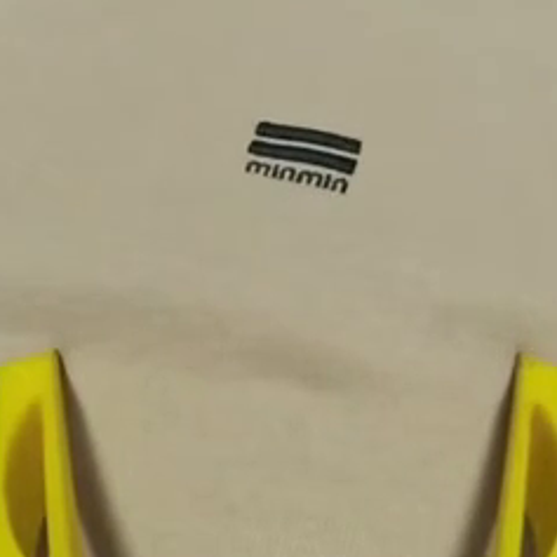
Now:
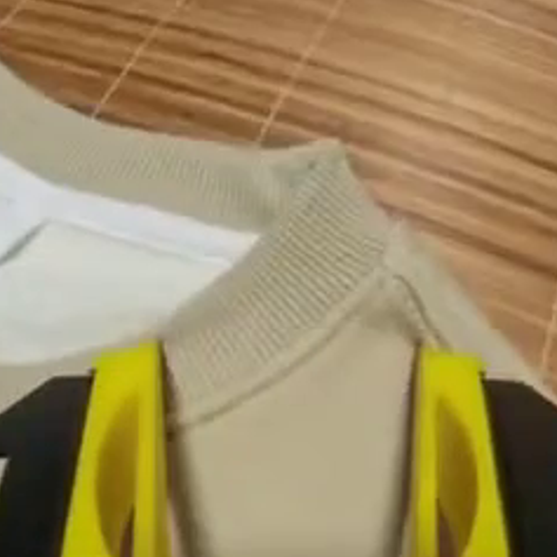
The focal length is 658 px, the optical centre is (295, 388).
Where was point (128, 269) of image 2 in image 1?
out of view
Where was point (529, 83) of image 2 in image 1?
out of view
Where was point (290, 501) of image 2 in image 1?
out of view
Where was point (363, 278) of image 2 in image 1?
out of view
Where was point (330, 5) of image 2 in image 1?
out of view
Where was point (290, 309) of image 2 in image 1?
out of view
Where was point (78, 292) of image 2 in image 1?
out of view
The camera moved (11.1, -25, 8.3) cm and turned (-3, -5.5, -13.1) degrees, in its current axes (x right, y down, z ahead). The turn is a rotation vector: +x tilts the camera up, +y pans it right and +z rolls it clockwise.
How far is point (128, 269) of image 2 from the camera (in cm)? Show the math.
In image 1: out of view, so can't triangulate
Depth ≈ 19.8 cm
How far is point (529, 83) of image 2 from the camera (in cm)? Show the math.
In image 1: out of view, so can't triangulate
Depth ≈ 24.5 cm
